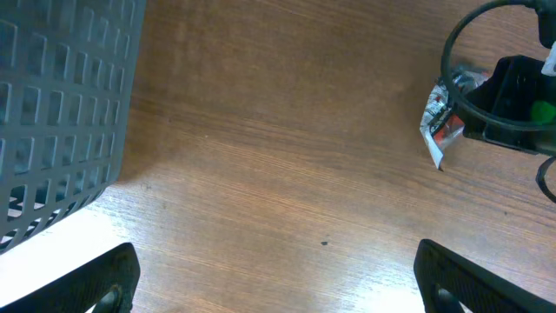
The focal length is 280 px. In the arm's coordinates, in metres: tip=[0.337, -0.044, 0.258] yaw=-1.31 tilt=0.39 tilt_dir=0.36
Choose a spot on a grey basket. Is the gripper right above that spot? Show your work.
Grey basket: pixel (70, 38)
Where the gripper would land: (287, 170)
Error right in the image: about -0.174 m
Error up in the image: about 0.118 m
Image right, in the arm's axes = (cos(yaw), sin(yaw)) = (cos(-1.31), sin(-1.31)) = (0.258, -0.966)
Image up, in the arm's axes = (-sin(yaw), cos(yaw)) = (0.966, 0.258)
Move = error right * image right + error up * image up = -0.174 * (0.258, -0.966) + 0.118 * (0.966, 0.258) = (0.069, 0.199) m
Goal = tip + move = (0.337, -0.044) + (0.069, 0.199) = (0.406, 0.155) m
Distance to move = sqrt(0.069^2 + 0.199^2) = 0.211 m
Lined up (within 0.02 m)? 0.211 >= 0.02, so no
